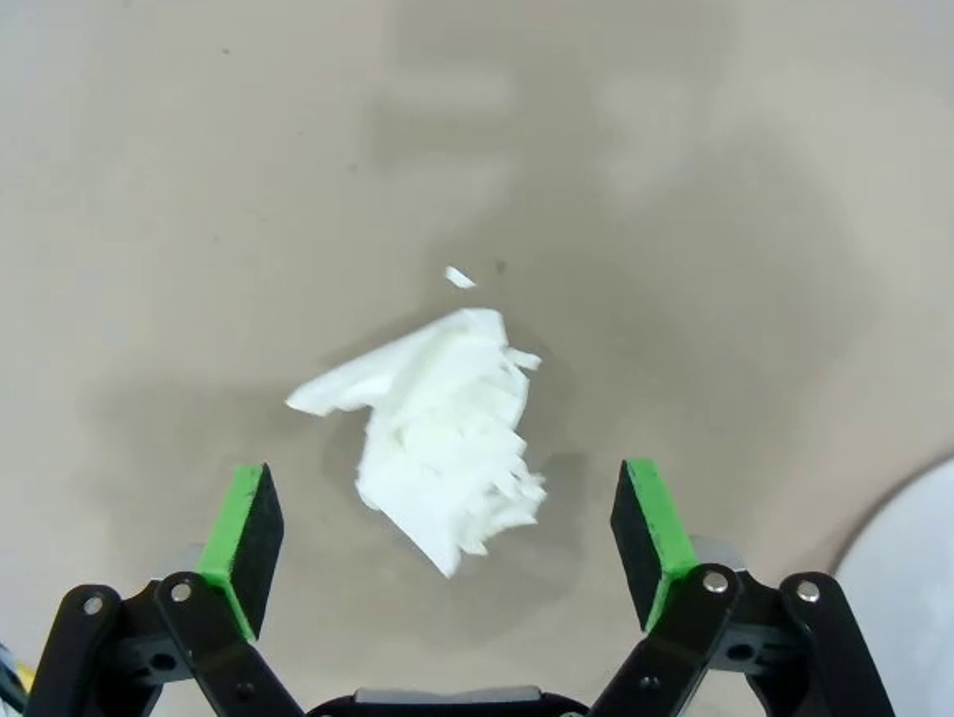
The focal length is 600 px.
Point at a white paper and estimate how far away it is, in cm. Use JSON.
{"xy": [444, 390], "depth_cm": 13.7}
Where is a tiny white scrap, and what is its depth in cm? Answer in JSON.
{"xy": [456, 278], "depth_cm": 14.7}
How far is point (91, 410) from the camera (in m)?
0.168
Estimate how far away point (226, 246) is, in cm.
14.6
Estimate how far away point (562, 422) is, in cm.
16.0
